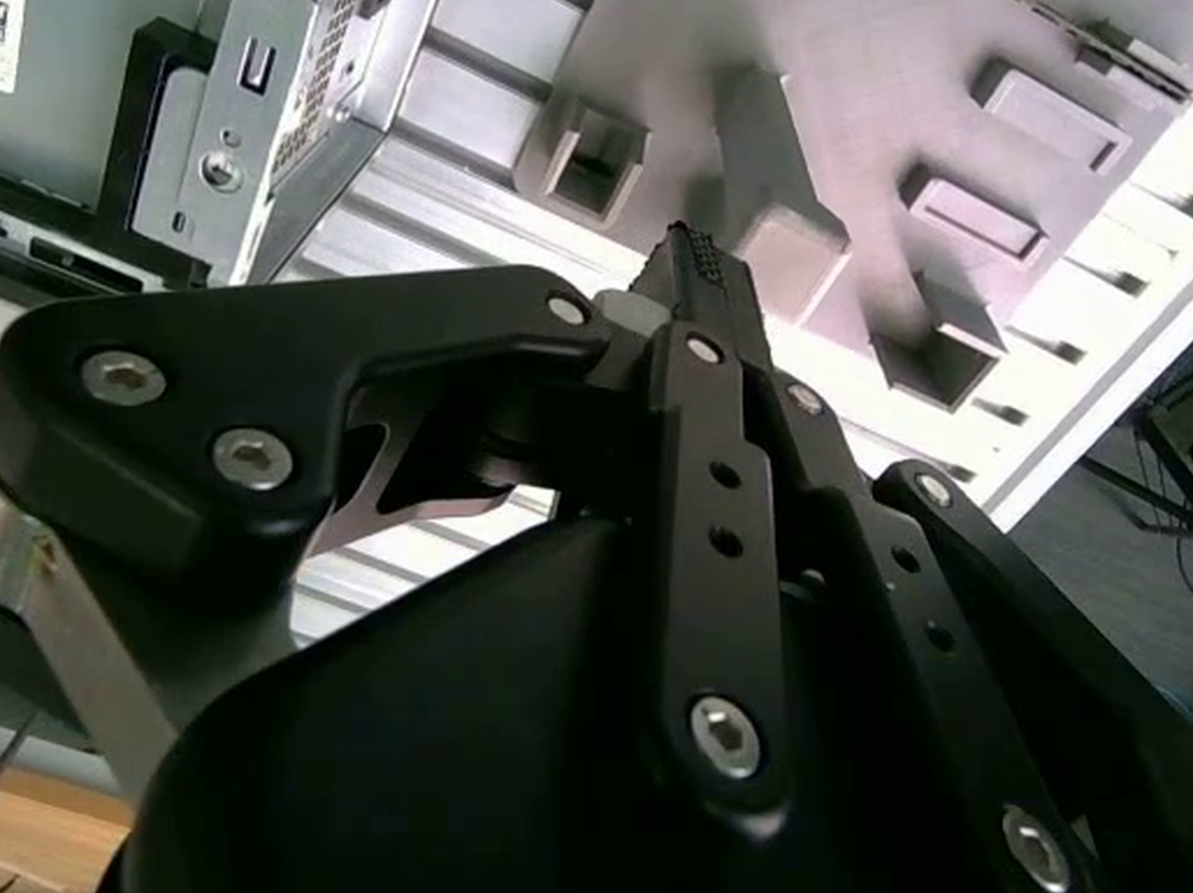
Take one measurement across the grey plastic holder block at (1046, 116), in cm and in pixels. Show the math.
Actual size ~ 6.3 cm
Edge pixels: (979, 76), (1119, 160)
Size in the image = sqrt((1119 - 979)**2 + (160 - 76)**2) = 163 px
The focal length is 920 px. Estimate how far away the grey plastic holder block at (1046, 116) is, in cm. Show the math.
Distance from the camera = focal length * actual size / size in the image = 920 * 6.3 / 163 = 35.6 cm
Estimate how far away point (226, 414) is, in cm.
7.8
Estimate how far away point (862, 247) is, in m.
0.383
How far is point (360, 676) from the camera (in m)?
0.065
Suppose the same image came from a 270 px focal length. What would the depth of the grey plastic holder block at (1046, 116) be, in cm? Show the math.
Distance from the camera = focal length * actual size / size in the image = 270 * 6.3 / 163 = 10.4 cm
